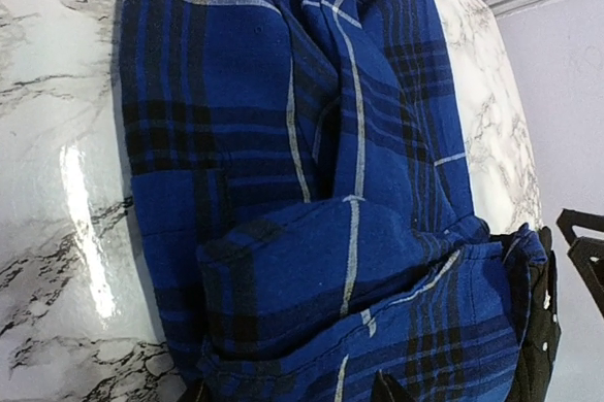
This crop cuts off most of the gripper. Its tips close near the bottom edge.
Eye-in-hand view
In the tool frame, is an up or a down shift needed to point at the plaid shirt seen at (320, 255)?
up
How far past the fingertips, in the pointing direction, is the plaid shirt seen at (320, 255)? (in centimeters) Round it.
3
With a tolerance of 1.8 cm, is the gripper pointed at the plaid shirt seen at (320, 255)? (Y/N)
N
